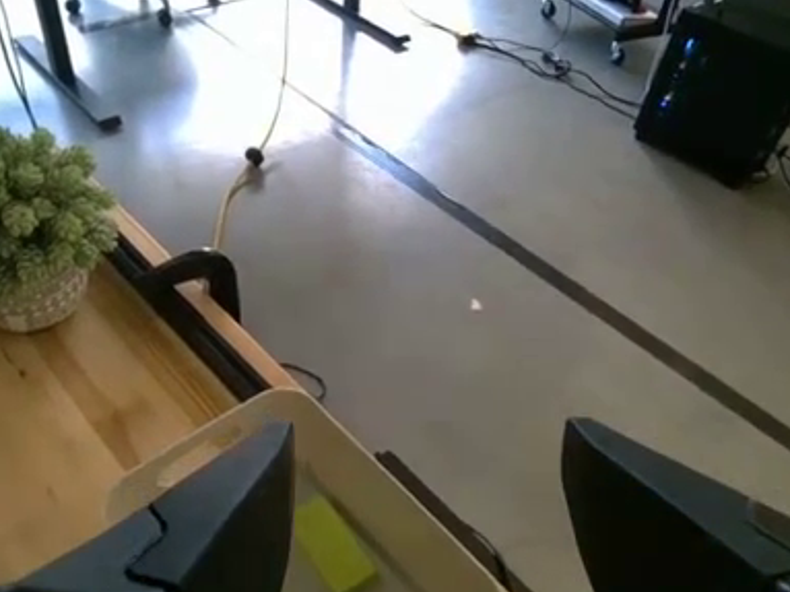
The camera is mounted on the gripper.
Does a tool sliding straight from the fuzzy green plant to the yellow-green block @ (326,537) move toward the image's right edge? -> Yes.
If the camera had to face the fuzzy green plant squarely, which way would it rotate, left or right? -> Left.
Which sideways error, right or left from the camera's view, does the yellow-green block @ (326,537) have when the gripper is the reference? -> Left.
